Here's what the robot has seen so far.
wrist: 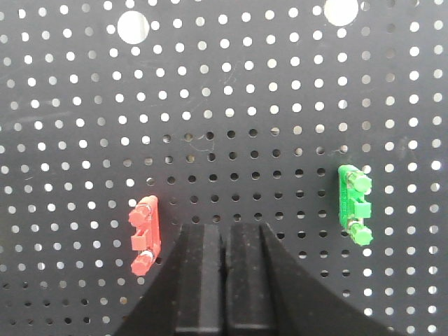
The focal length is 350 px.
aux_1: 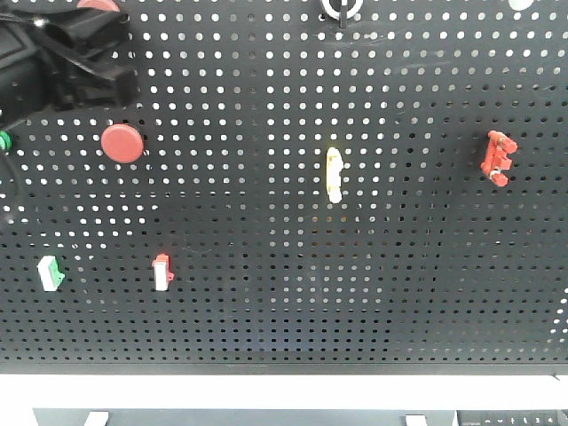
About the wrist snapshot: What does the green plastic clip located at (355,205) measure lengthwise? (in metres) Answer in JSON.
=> {"value_m": 0.053}
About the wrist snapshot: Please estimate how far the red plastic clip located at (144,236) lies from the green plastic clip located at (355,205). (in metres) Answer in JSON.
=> {"value_m": 0.143}
